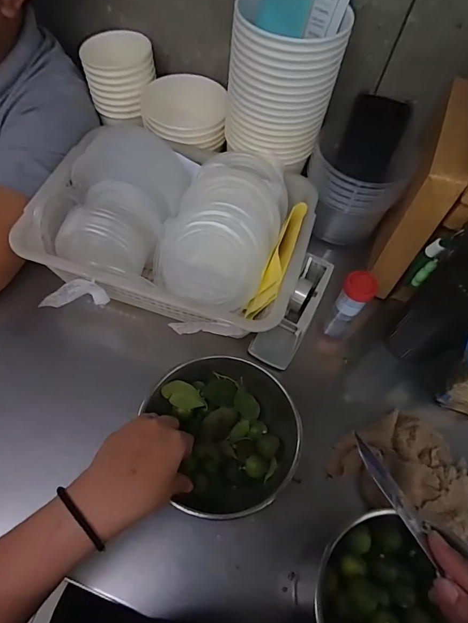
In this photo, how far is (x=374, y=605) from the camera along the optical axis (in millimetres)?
324

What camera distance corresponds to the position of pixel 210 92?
26.39 inches

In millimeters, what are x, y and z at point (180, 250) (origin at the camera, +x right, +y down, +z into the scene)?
(-73, -80, 521)

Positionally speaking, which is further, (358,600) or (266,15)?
(266,15)

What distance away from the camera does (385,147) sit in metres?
0.604

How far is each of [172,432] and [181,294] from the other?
0.793 ft

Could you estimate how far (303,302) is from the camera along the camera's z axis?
488 mm

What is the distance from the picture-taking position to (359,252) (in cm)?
67.8

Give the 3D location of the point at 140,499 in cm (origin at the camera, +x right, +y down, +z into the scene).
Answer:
(-7.4, 14.8, 28.5)

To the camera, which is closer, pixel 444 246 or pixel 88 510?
pixel 88 510

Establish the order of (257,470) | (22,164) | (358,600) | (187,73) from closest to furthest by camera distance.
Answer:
(358,600) → (257,470) → (22,164) → (187,73)

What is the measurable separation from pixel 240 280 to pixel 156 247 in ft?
0.402

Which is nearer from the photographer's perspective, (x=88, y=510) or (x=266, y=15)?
(x=88, y=510)

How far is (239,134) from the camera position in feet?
1.847

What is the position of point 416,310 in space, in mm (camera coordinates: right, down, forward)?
(241, 2, 527)

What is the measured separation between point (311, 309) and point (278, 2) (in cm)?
34.2

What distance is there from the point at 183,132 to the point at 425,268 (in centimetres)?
38.9

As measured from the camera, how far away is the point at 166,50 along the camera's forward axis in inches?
25.09

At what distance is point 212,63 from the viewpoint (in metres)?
0.628

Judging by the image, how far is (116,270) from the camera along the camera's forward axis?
1.513 feet

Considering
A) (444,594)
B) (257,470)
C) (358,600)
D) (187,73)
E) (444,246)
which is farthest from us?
(187,73)

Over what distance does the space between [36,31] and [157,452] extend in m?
0.652

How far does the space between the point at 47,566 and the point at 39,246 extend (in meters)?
0.368
